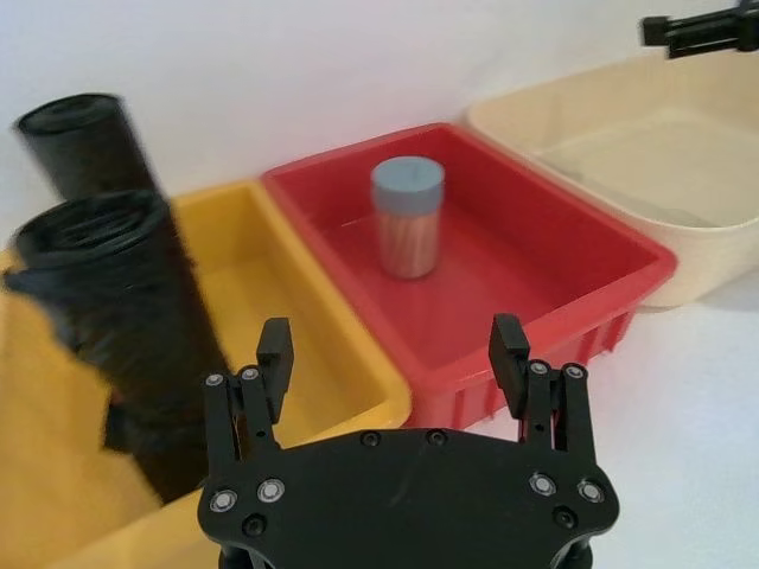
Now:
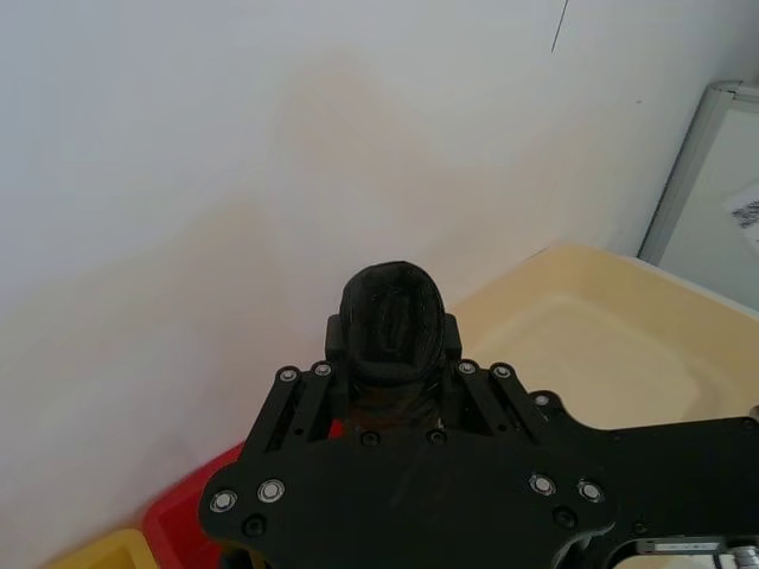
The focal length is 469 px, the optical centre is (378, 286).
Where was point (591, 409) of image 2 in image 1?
[682, 194]
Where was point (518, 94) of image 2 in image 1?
out of view
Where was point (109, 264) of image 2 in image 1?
out of view
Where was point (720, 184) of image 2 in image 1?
out of view
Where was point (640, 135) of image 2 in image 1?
out of view
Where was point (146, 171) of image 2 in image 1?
out of view
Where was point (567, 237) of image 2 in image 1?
hidden
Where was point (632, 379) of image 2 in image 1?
[735, 176]
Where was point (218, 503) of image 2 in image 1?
on the gripper
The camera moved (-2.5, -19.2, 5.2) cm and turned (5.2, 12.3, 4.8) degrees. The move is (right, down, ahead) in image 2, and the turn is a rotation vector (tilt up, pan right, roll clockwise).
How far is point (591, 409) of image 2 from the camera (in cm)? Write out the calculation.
In image 1: (682, 194)
Lens distortion: small
Without the rotation = (682, 194) rotated by (-5.2, -12.3, -4.8) degrees = (546, 226)
Disparity in y = 226 − 409 = -183 px
Pixels from centre = 226 − 286 = -60 px
Depth = (focal length × move down − pixels from centre × move ahead) / disparity = (469 × (-19.2) − (-60) × 5.2) / (-183) = (-9004.8 − (-312)) / (-183) = -8692.8 / (-183) = 47.5 cm
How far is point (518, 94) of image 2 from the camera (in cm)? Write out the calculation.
In image 1: out of view, so can't triangulate
Estimated depth ≈ 39.3 cm
